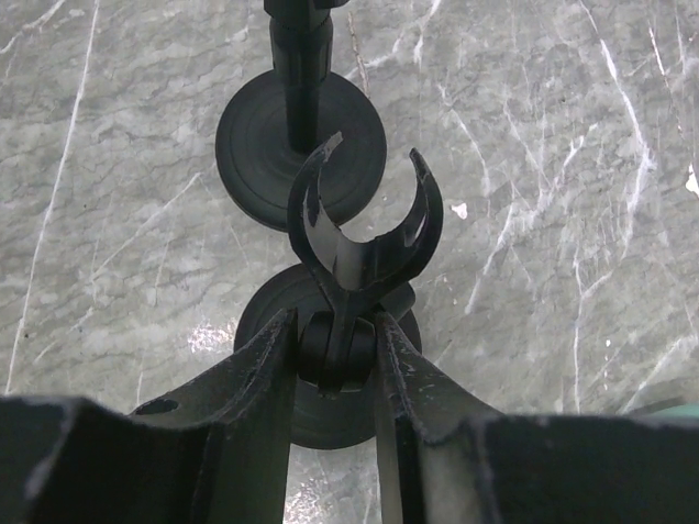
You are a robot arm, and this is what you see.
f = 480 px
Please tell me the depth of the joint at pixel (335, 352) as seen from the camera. Somewhere near 13.3 cm.
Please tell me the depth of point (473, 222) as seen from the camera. Somewhere near 32.2 cm.
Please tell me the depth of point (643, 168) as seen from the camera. Somewhere near 33.8 cm.
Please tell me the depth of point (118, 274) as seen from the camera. Somewhere near 29.8 cm.
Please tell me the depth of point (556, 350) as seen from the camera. Somewhere near 31.7 cm.
